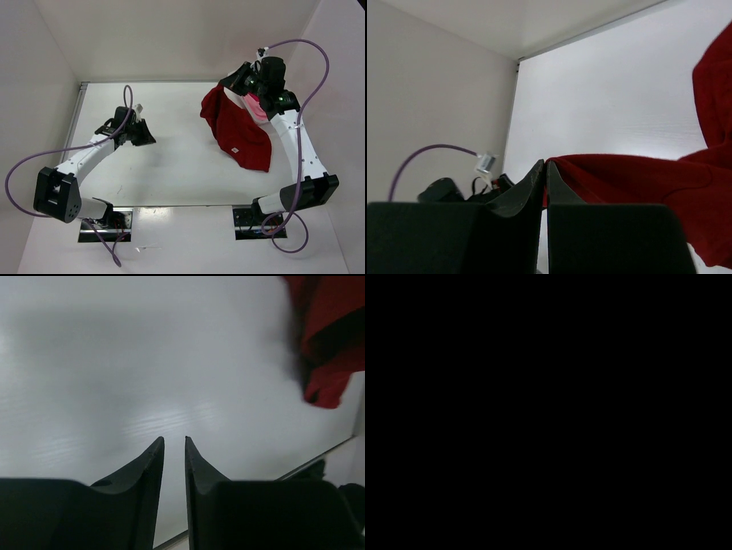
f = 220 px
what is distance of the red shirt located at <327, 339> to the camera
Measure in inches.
Looks like 14.4 in.
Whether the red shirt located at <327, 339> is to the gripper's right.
Yes
